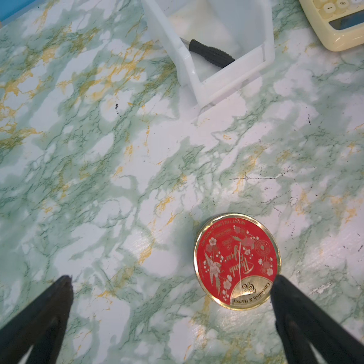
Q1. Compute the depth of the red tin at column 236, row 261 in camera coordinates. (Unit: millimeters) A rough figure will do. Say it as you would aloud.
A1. Two hundred thirty-five millimetres

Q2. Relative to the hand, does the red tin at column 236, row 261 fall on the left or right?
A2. Right

